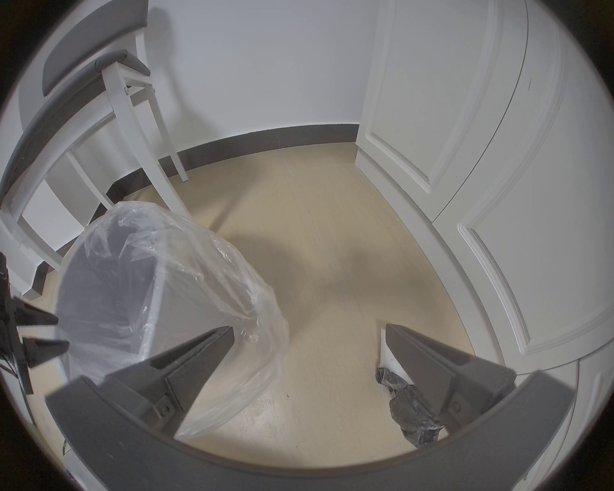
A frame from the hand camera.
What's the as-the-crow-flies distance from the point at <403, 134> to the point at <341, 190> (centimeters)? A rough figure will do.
around 25 centimeters
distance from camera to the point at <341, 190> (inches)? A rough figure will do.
around 20 inches
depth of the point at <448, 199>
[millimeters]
around 270 millimeters
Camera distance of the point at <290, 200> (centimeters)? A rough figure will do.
around 48 centimeters
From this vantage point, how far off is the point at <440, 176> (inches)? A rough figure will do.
around 11 inches
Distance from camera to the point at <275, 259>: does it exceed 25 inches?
nope
